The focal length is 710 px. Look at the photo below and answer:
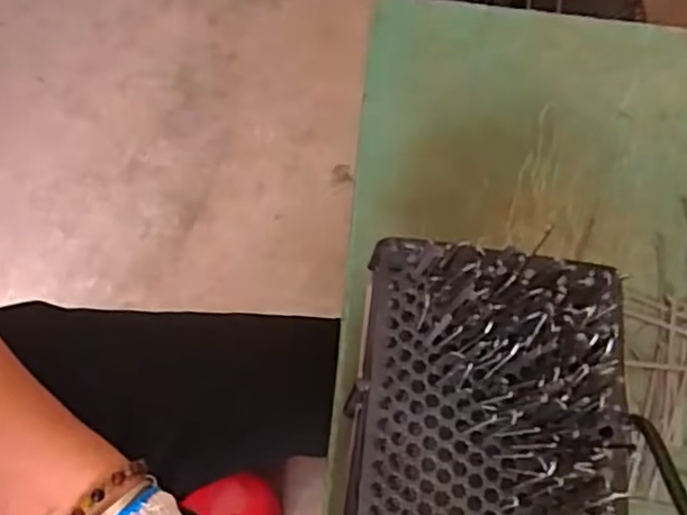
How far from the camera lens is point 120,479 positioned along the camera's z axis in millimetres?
319

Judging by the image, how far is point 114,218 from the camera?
47.12 inches

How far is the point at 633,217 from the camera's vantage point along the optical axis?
0.55 metres

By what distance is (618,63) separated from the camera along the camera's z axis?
605 millimetres

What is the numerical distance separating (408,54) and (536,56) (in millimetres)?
105

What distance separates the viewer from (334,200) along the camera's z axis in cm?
124.2

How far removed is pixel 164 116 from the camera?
1.29 metres

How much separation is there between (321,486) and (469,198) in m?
0.64

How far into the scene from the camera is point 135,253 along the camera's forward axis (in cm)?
115.6

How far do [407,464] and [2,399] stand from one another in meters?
0.21

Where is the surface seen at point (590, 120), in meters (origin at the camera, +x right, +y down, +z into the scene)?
(0.195, -0.106, 0.585)

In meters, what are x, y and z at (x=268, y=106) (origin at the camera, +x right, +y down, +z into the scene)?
(-0.141, -0.270, 1.315)

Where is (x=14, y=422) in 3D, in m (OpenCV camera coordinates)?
(-0.157, 0.079, 0.324)

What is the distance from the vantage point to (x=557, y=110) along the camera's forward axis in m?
0.59

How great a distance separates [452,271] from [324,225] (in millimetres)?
845

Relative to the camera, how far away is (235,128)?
50.77 inches
